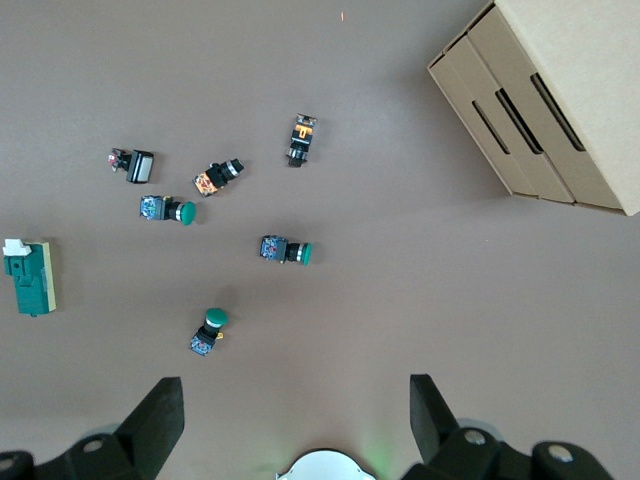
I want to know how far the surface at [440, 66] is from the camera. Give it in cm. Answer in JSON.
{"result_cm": 53.3}
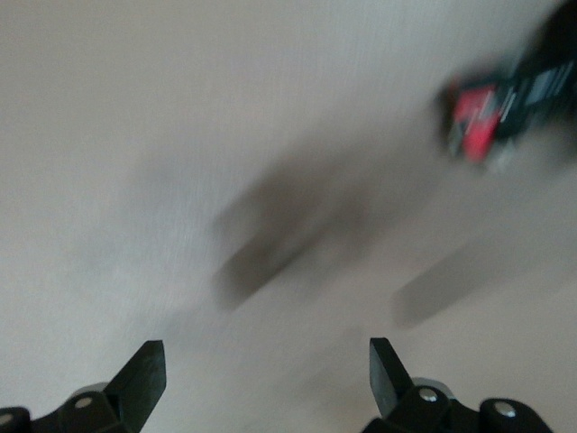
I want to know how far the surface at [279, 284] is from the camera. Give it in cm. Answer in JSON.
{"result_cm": 16.7}
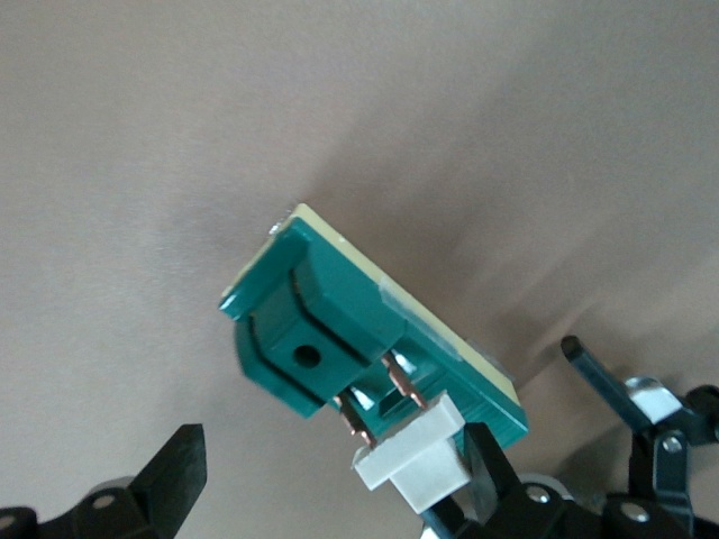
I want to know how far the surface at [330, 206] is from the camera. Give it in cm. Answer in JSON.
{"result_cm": 16.3}
